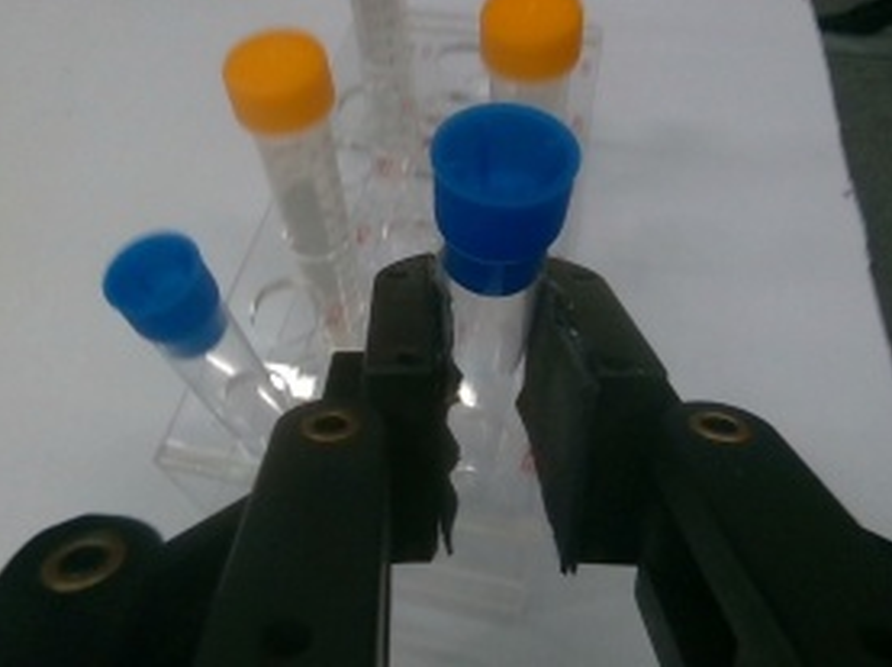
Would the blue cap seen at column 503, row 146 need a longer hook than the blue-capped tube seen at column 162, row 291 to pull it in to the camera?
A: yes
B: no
B
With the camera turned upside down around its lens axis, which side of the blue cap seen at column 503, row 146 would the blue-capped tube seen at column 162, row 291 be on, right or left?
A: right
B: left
A
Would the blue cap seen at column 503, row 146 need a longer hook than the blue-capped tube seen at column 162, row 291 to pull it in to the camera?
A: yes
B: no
B
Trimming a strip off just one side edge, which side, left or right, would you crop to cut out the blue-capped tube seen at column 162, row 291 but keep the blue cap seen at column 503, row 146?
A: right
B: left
B
